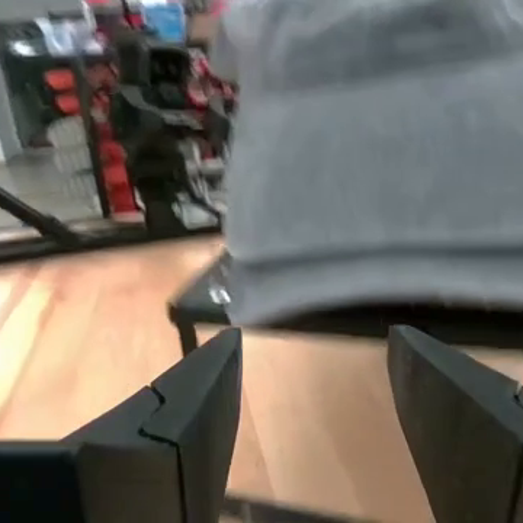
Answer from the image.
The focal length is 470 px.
The along-axis distance from the fingertips to the grey hat at (426,146) works out to 6.8 cm.
To aim the arm at the grey hat at (426,146), jog it 4.4 cm right and 3.8 cm up.
